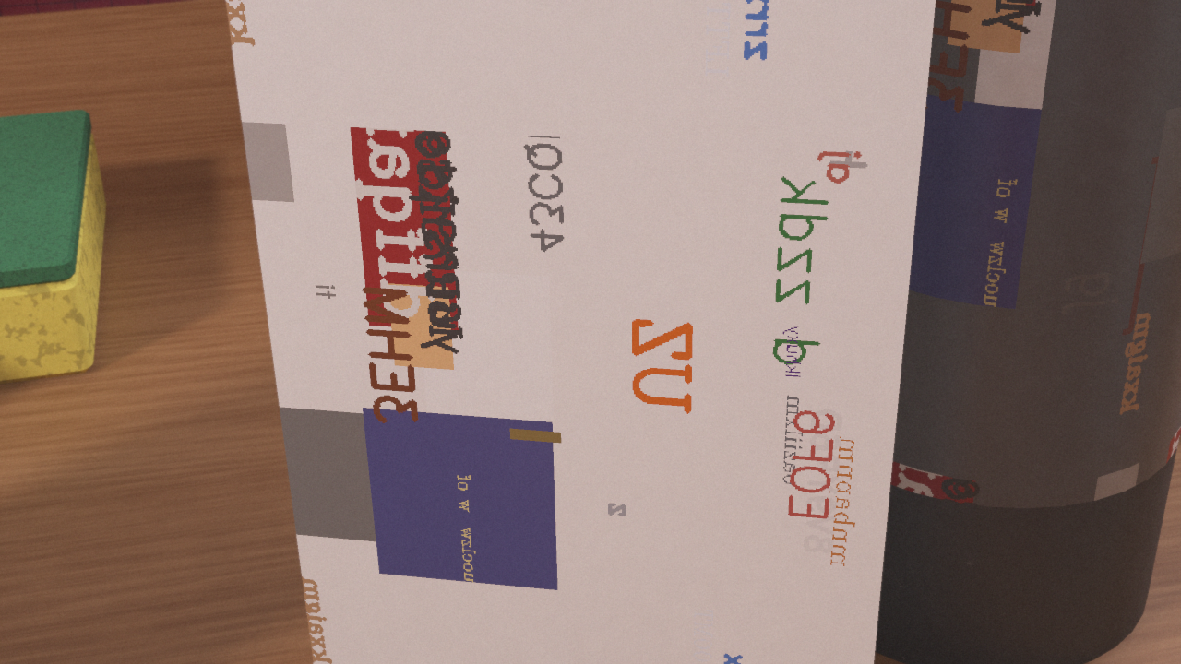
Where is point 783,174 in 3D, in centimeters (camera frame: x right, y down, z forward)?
(2.6, -2.1, 20.7)

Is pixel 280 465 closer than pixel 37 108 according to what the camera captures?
Yes

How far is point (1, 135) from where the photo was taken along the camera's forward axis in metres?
0.47

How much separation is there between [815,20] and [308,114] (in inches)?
2.78

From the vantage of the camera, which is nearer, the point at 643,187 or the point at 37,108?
the point at 643,187

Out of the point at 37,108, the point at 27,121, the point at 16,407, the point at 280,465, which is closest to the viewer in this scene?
the point at 280,465

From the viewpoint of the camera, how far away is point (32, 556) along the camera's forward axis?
33.7 centimetres

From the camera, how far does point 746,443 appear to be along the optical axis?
22.8 centimetres

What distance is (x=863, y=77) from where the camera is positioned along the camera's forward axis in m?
0.20

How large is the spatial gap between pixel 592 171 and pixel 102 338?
0.825ft

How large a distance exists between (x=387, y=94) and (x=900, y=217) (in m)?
0.07

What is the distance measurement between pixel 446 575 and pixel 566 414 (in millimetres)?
38

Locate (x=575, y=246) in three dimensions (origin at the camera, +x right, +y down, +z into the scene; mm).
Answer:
(-2, -12, 218)

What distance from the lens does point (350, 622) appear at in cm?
25.8

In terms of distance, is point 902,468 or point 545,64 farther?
point 902,468

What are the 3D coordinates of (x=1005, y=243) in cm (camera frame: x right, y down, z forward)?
(6.8, -1.5, 25.5)

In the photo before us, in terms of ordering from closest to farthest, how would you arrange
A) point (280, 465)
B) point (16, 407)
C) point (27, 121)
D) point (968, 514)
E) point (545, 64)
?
1. point (545, 64)
2. point (968, 514)
3. point (280, 465)
4. point (16, 407)
5. point (27, 121)

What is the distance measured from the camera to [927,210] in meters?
0.26

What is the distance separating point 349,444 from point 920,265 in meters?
0.10

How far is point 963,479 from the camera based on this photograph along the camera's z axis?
0.28 meters

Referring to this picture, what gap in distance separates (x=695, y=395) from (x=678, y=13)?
57 mm

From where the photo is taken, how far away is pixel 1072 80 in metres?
0.24

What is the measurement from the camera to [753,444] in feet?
0.75
